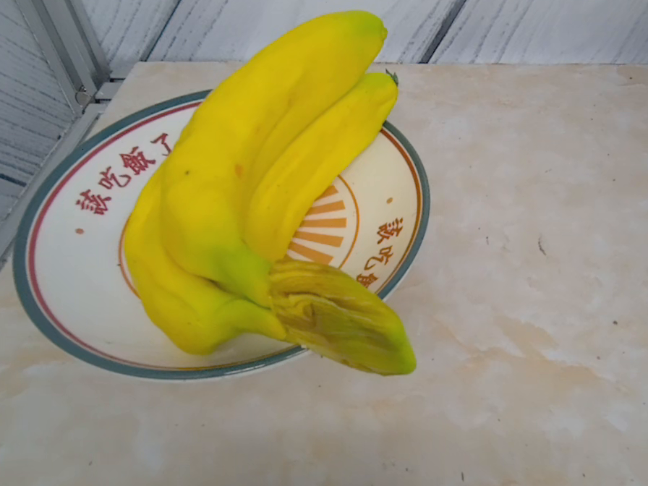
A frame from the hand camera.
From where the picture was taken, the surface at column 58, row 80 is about 42cm away.
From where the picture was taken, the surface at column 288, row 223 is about 24cm away.
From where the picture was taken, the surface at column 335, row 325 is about 14cm away.
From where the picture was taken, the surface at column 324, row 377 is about 20cm away.
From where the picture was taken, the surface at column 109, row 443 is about 19cm away.
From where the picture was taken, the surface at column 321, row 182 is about 25cm away.
